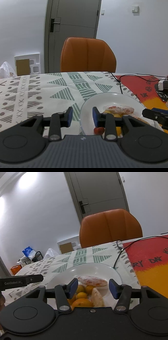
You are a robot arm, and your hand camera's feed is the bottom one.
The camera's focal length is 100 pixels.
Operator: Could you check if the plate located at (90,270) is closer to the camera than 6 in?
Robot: No.
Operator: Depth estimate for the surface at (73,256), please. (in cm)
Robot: That's 47.1 cm.
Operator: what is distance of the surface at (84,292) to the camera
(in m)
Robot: It's roughly 0.224 m from the lens.
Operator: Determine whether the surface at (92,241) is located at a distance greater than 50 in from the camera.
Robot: No.
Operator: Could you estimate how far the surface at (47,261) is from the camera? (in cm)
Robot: Somewhere near 53.6 cm.
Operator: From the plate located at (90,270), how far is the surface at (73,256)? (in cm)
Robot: 20.6 cm or so.
